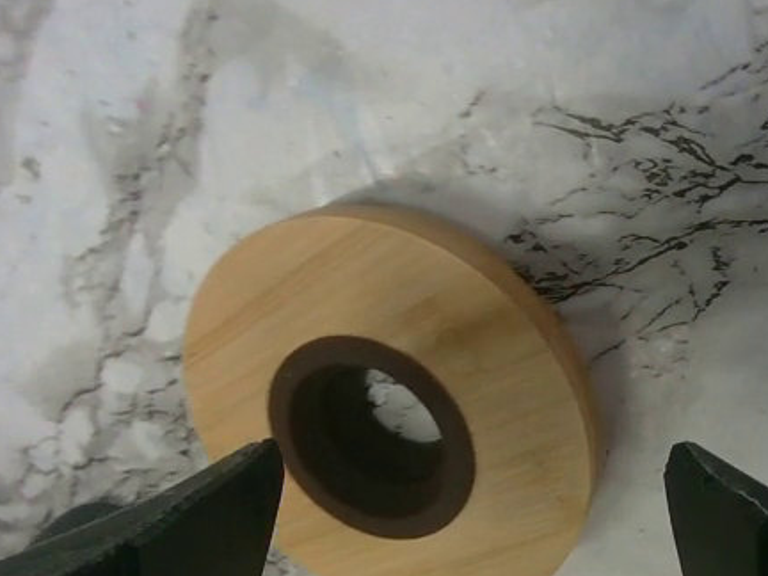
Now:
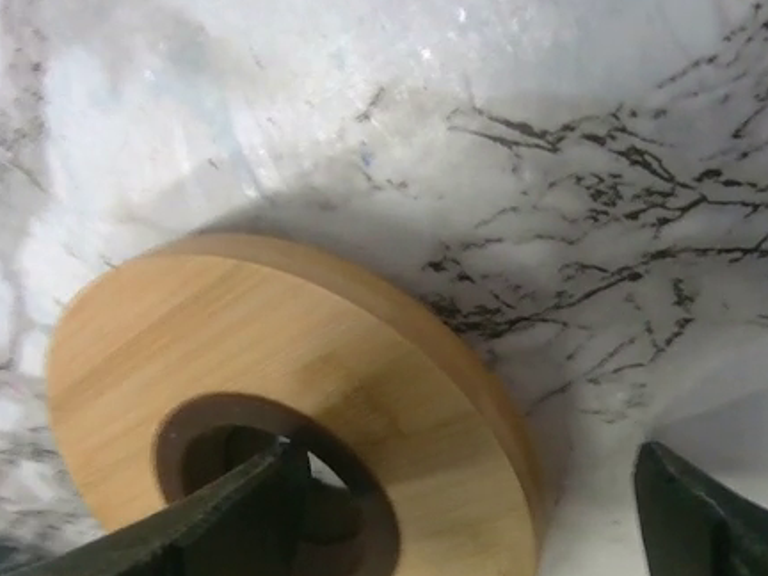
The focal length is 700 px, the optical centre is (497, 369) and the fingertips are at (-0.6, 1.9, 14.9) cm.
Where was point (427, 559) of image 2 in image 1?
[496, 487]
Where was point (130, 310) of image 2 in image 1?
[267, 264]
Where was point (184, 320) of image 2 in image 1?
[310, 273]
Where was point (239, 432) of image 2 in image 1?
[340, 375]
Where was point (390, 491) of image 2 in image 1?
[470, 422]
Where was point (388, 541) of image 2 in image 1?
[465, 471]
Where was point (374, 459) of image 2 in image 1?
[459, 392]
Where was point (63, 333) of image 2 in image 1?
[205, 288]
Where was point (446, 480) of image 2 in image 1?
[519, 410]
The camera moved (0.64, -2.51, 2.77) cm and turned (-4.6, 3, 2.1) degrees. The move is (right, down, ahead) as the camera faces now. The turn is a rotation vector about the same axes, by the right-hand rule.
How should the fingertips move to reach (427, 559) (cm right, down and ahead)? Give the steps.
Same point in image 1: (496, 487)
Lens distortion: small
Corrected for the turn = (496, 487) rotated by (4.6, -3, -2.1) degrees = (463, 431)
Shift in y = 431 - 559 = -128 px
Pixels from centre = 431 - 369 = 62 px
Depth = (focal length * move down - pixels from centre * move ahead) / shift = (700 * (-2.51) - 62 * 2.77) / (-128) = (-1757 - 171.74) / (-128) = -1928.74 / (-128) = 15.1 cm
Right of the camera = (x - centre x) * depth / focal length = (427 - 497) * 15.1 / 700 = -1.5 cm
Down from the camera = (y - centre y) * depth / focal length = (559 - 369) * 15.1 / 700 = 4.1 cm
Offset = (right, down, depth) - fingertips = (-1.5, 4.1, 15.1) - (-0.6, 1.9, 14.9) = (-0.9, 2.2, 0.2) cm
If I closed now, would that point be between the fingertips? maybe
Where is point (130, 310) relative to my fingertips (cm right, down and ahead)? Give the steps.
Same point in image 1: (267, 264)
Lens distortion: small
Corrected for the turn = (267, 264) rotated by (4.6, -3, -2.1) degrees = (217, 213)
Shift in y = 213 - 310 = -97 px
Pixels from centre = 213 - 369 = -156 px
Depth = (focal length * move down - pixels from centre * move ahead) / shift = (700 * (-2.51) - (-156) * 2.77) / (-97) = (-1757 - (-432.12)) / (-97) = -1324.88 / (-97) = 13.7 cm
Right of the camera = (x - centre x) * depth / focal length = (130 - 497) * 13.7 / 700 = -7.2 cm
Down from the camera = (y - centre y) * depth / focal length = (310 - 369) * 13.7 / 700 = -1.2 cm
Offset = (right, down, depth) - fingertips = (-7.2, -1.2, 13.7) - (-0.6, 1.9, 14.9) = (-6.6, -3.1, -1.2) cm
If I closed now, would that point be between the fingertips? no
